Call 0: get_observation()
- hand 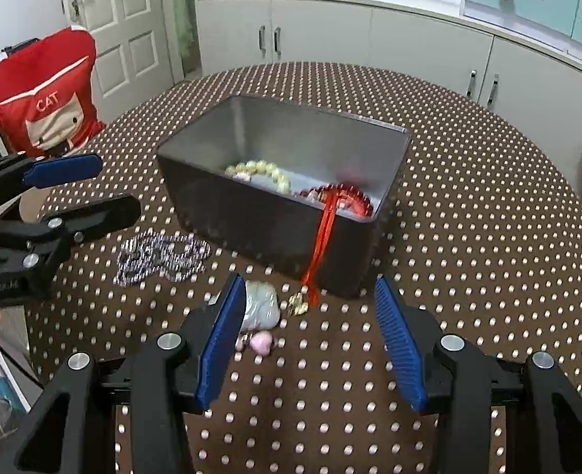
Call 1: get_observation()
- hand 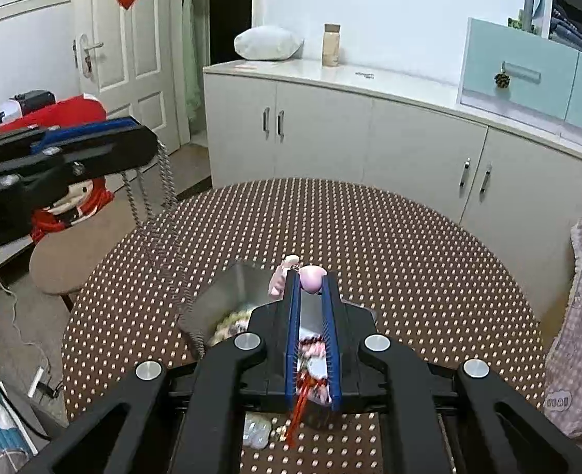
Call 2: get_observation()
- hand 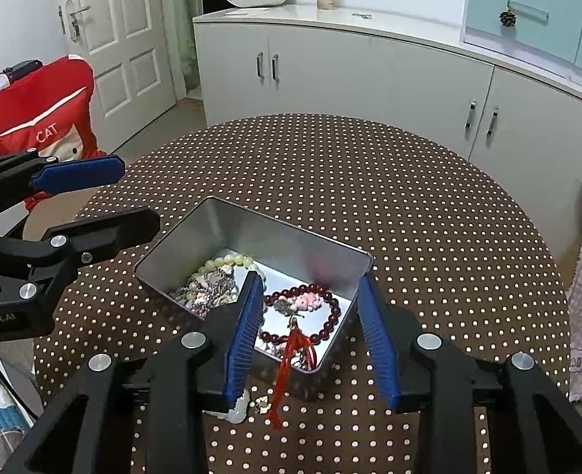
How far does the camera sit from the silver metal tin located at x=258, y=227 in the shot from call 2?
Roughly 24.7 cm from the viewpoint.
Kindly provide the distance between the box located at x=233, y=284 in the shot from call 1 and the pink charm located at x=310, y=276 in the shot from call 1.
About 19.7 cm, straight-line.
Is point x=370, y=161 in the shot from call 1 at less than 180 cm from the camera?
Yep.
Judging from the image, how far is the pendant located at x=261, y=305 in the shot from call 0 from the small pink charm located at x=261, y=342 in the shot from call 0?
The distance is about 2.3 cm.
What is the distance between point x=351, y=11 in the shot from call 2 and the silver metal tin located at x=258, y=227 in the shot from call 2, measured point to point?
Somewhere around 122.2 cm.
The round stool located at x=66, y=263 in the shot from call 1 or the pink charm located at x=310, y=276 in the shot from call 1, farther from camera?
Farther: the round stool
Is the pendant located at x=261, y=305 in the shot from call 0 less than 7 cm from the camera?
Nope.
